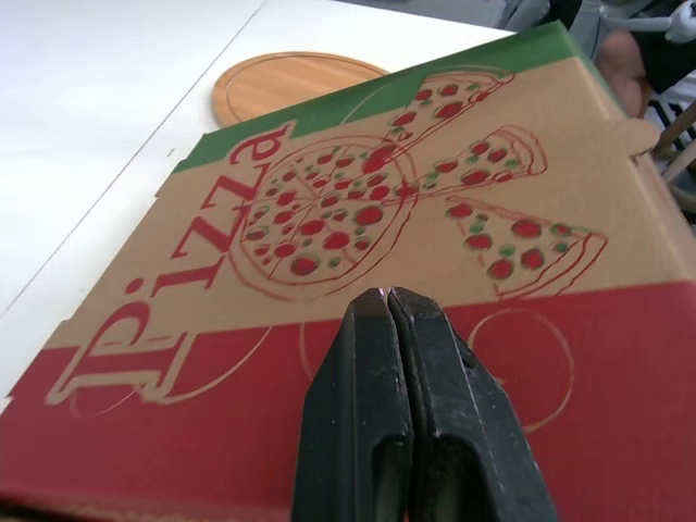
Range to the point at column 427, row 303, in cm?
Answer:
9.1 cm.
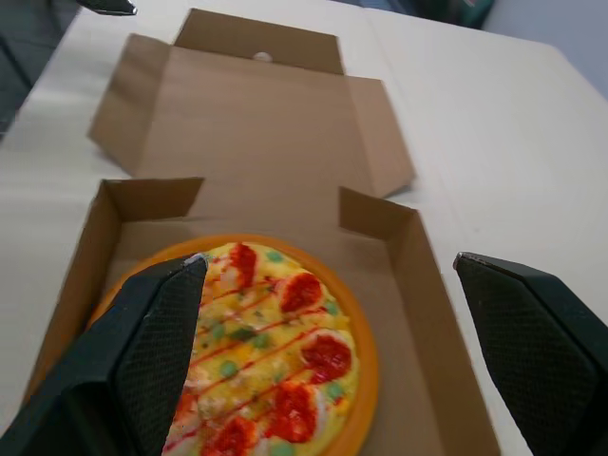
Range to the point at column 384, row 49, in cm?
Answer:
53.9 cm.
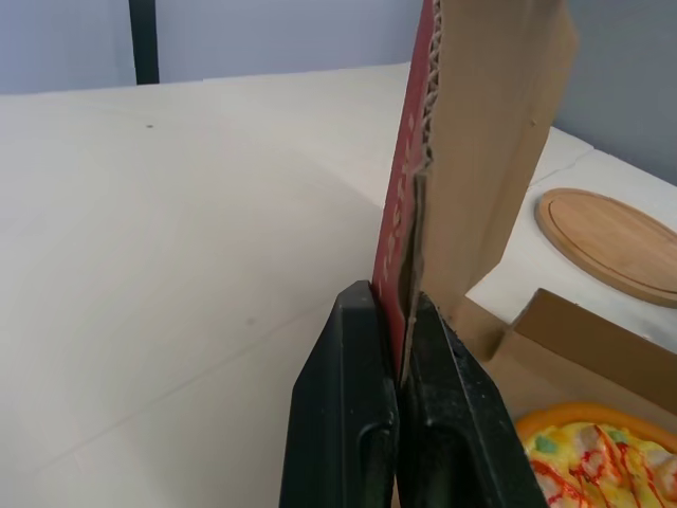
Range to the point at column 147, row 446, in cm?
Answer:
20.4 cm.
